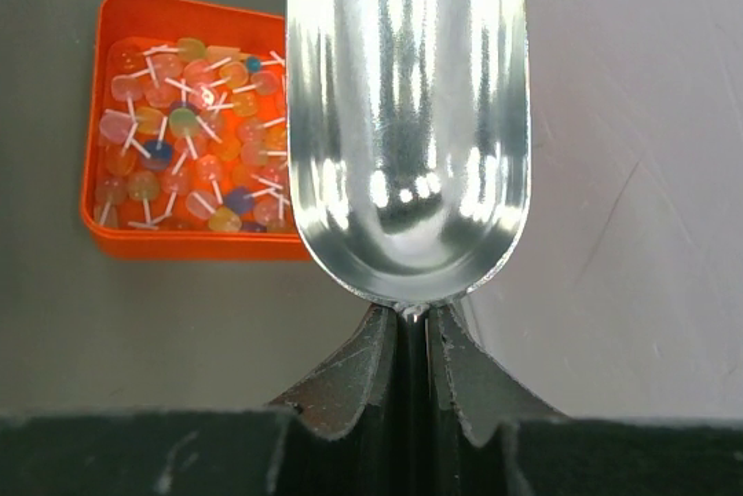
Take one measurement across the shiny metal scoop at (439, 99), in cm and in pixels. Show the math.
Real size ≈ 5.7 cm
Edge pixels: (289, 103), (527, 97)
Size in the image = √((527 - 289)² + (103 - 97)²) = 238 px
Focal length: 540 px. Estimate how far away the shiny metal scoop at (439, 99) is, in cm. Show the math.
Distance = focal length · real size / size in the image = 540 · 5.7 / 238 = 12.9 cm
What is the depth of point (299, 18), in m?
0.126
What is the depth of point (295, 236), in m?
0.388
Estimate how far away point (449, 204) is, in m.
0.131
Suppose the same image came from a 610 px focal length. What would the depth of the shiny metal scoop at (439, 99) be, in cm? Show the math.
Distance = focal length · real size / size in the image = 610 · 5.7 / 238 = 14.6 cm
